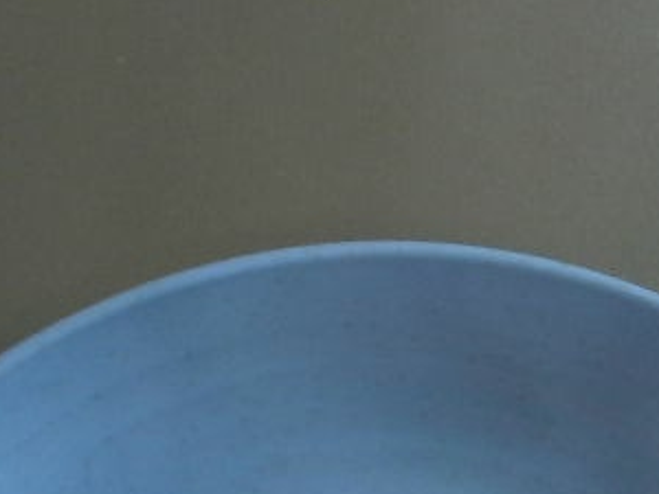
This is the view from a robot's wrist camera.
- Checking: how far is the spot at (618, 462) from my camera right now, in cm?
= 17.8
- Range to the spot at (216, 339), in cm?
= 17.5
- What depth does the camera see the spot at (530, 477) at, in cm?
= 18.2
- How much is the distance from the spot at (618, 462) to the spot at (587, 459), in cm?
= 0.5
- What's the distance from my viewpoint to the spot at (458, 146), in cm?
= 21.5
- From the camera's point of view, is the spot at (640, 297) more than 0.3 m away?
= no
